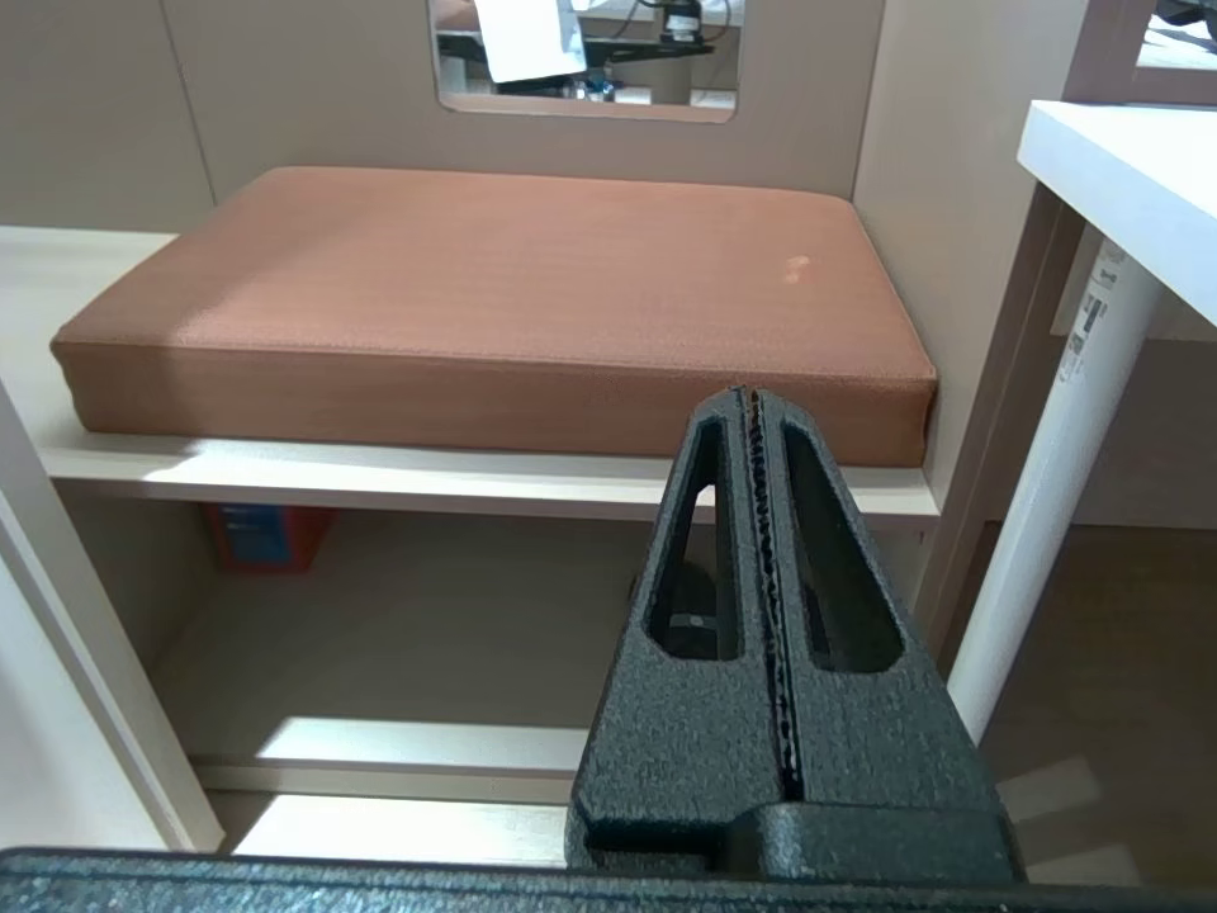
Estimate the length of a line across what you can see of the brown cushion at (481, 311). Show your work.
Physical span ≈ 64.4 cm
Endpoints: (102, 293), (916, 333)
Span in the image = √((916 - 102)² + (333 - 293)²) = 815 px
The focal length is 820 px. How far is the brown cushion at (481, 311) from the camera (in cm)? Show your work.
Depth = focal length · physical span / span in the image = 820 · 64.4 / 815 = 64.8 cm
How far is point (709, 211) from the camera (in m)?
0.862
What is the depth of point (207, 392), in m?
0.614
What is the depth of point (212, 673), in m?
0.864
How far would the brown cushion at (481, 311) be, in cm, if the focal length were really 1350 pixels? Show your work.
Depth = focal length · physical span / span in the image = 1350 · 64.4 / 815 = 106.7 cm
